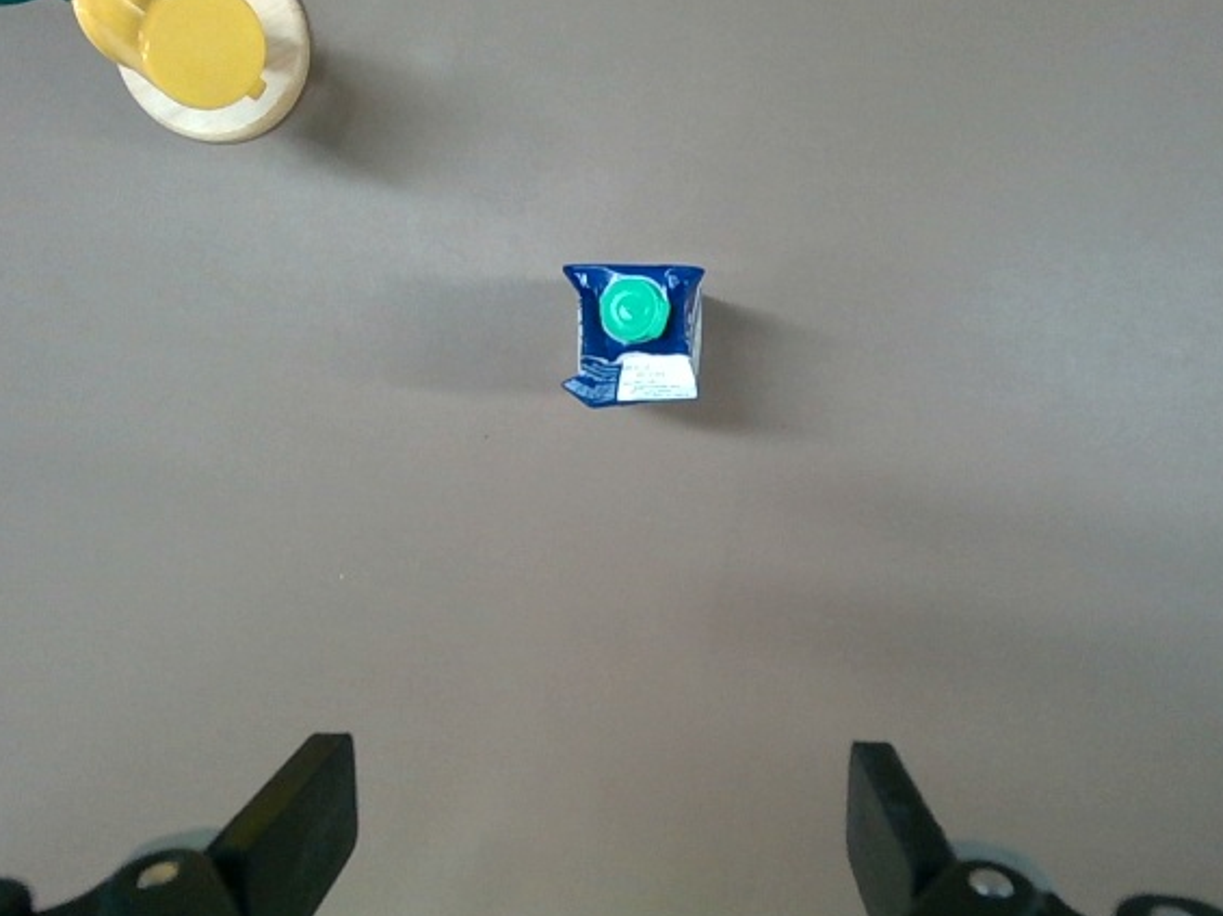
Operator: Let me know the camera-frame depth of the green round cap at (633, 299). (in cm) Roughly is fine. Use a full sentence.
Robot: The depth of the green round cap at (633, 299) is 41 cm.
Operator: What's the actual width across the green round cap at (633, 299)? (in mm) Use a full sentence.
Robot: The green round cap at (633, 299) measures 34 mm across.
